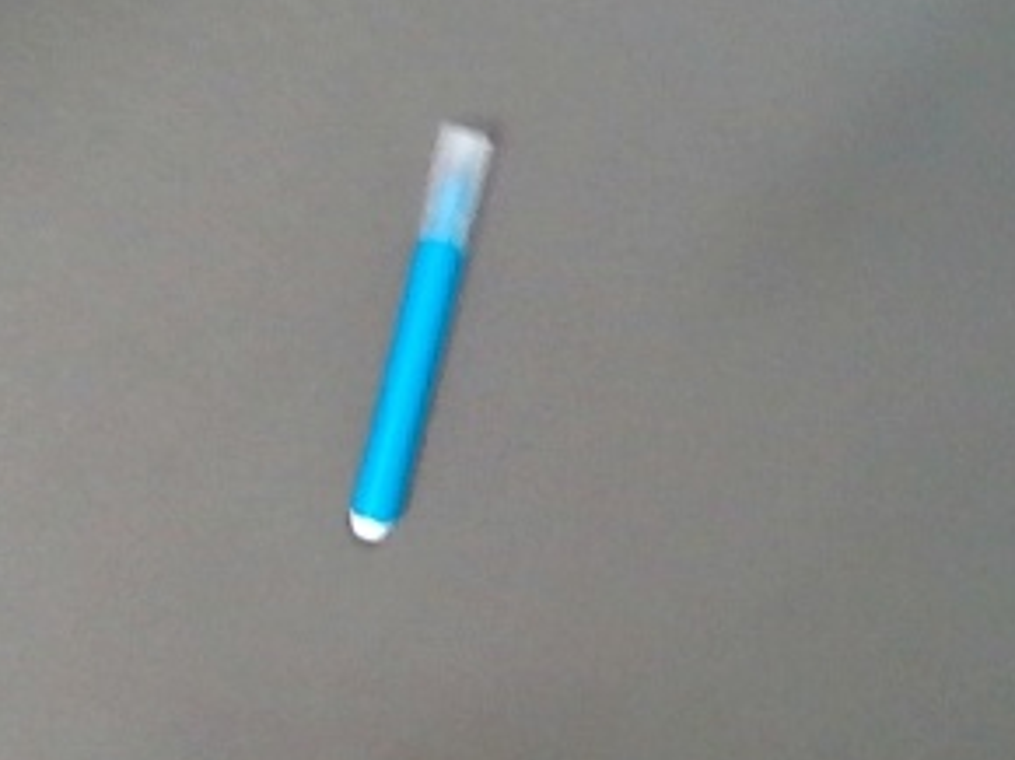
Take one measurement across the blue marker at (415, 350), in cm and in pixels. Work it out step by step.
Physical span ≈ 13.6 cm
Edge pixels: (369, 542), (469, 130)
Span in pixels = √((469 - 369)² + (542 - 130)²) = 424 px
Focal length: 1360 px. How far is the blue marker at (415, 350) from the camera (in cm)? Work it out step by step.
Depth = focal length · physical span / span in pixels = 1360 · 13.6 / 424 = 43.6 cm
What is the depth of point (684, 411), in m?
0.439
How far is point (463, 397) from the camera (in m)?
0.442
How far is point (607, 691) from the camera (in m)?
0.464
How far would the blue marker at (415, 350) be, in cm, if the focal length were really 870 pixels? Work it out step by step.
Depth = focal length · physical span / span in pixels = 870 · 13.6 / 424 = 27.9 cm
